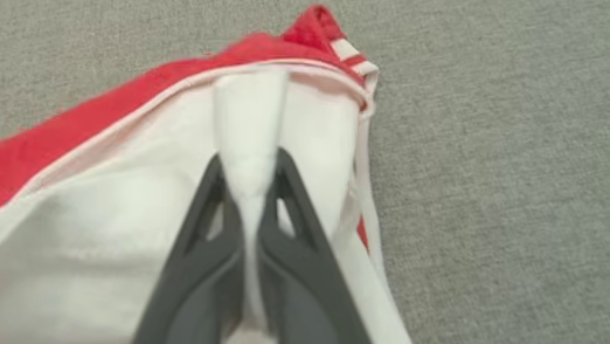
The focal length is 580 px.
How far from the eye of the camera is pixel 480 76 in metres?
0.216

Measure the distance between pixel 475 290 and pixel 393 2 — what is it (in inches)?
4.90

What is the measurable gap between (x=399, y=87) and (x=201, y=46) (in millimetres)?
82

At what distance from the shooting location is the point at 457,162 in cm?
19.6

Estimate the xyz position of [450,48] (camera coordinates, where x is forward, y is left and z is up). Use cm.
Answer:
(22.4, -5.5, 4.7)

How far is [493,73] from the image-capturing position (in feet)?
0.708

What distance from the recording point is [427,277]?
175 millimetres

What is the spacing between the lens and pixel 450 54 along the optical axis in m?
0.223

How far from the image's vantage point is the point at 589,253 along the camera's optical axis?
0.581 ft

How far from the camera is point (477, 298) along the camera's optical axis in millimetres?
172

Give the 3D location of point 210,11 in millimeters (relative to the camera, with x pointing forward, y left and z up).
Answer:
(247, 42, 71)

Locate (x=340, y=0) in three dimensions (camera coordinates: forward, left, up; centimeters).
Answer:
(24.4, -1.5, 7.3)

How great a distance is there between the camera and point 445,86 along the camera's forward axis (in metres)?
0.214

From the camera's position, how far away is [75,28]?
0.247 metres
